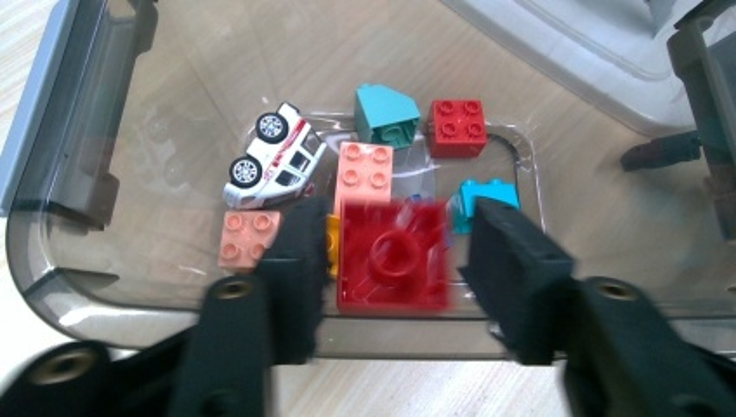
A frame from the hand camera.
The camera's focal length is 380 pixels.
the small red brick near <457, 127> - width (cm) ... 4
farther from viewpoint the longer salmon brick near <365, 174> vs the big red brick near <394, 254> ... longer salmon brick
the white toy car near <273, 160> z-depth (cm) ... 20
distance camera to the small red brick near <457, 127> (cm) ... 23
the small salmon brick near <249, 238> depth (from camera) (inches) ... 8
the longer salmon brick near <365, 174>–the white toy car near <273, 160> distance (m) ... 0.05
